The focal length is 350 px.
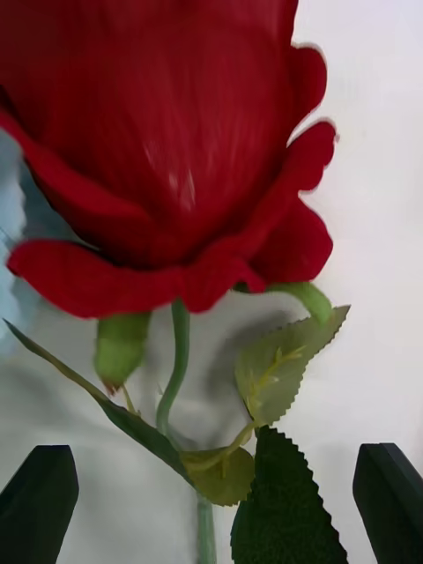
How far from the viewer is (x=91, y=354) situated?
0.118 metres

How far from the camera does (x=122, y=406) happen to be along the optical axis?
0.110 m

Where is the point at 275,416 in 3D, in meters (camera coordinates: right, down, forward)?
(0.026, 0.051, 0.131)

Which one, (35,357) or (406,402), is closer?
(35,357)

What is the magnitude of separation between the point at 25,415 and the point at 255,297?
89 mm

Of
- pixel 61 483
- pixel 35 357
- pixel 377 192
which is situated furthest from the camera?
pixel 377 192

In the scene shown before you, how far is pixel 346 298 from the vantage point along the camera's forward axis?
0.135 meters

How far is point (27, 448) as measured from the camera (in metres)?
0.116

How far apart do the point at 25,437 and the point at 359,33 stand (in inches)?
7.47

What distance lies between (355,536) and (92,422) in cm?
11.8

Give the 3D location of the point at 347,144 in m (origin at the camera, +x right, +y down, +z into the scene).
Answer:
(0.054, -0.053, 0.132)

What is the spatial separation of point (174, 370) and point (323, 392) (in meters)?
0.060

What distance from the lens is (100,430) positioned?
4.74 inches

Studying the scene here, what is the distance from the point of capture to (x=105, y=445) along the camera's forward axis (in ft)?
0.397

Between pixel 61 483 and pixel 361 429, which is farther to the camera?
pixel 361 429

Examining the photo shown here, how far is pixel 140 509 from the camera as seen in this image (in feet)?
0.409

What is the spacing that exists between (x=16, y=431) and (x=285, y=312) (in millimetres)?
103

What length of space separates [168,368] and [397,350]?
9.3cm

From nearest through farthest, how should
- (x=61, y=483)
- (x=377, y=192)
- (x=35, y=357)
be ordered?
(x=61, y=483) < (x=35, y=357) < (x=377, y=192)

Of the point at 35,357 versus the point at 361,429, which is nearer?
the point at 35,357

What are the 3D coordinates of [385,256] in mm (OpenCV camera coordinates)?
(71, -11, 137)

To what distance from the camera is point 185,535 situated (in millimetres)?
128

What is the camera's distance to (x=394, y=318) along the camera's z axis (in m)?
0.140
